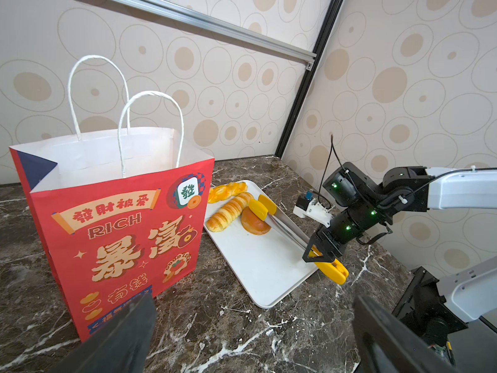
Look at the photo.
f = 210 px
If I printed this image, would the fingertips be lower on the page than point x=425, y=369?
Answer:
no
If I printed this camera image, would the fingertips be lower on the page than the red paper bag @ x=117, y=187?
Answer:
yes
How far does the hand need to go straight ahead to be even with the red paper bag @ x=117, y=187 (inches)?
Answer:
roughly 5.3 inches
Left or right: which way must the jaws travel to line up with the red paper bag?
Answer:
left
